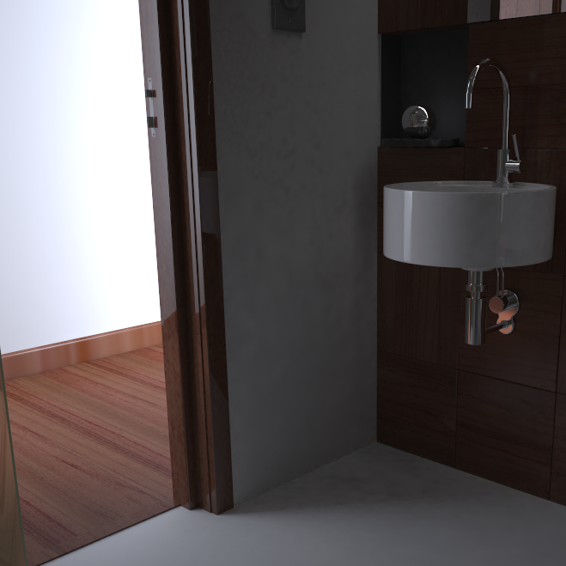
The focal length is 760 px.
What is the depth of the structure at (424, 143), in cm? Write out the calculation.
Opposite edges: (380, 142), (459, 142)
Real size ≈ 22.6 cm
Size in pixels = 459 - 380 = 79 px
Depth = focal length × real size / size in pixels = 760 × 22.6 / 79 = 217.4 cm
